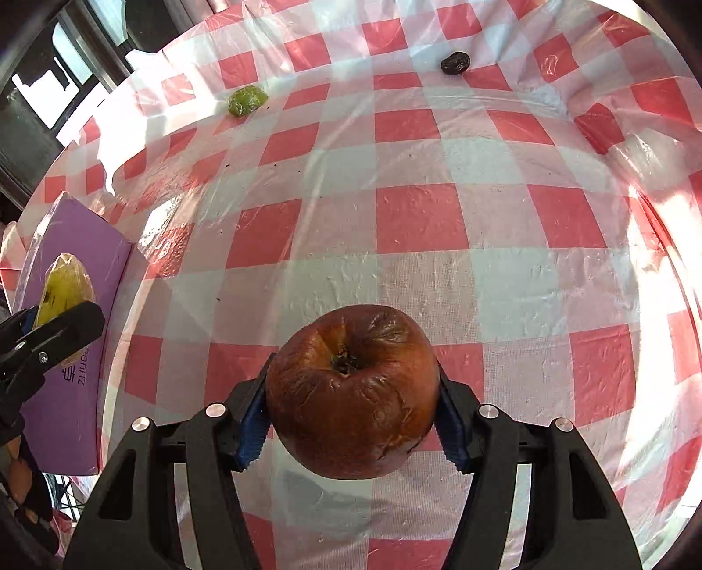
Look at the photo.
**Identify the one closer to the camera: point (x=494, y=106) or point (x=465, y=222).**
point (x=465, y=222)

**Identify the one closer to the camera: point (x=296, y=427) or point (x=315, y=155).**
point (x=296, y=427)

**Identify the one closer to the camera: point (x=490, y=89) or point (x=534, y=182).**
point (x=534, y=182)

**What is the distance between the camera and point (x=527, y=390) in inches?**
4.4

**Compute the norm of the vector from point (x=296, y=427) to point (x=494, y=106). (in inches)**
12.2

